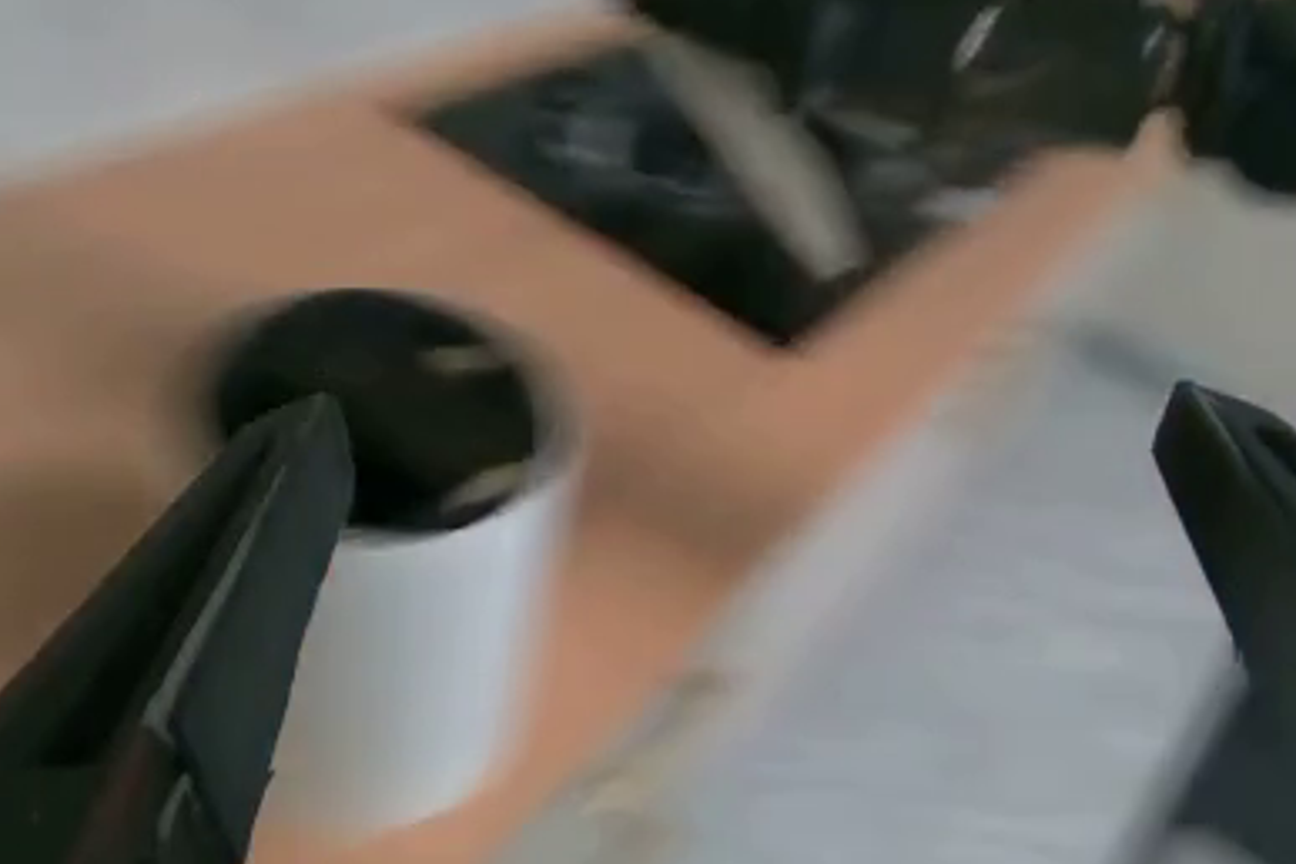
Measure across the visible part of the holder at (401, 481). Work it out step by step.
Real size ≈ 23.2 cm
Edge pixels: (367, 288), (458, 802)
Size in the image = √((458 - 367)² + (802 - 288)²) = 522 px
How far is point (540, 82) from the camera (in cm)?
100.0
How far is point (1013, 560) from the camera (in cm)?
181.7
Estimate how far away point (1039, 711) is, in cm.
163.4
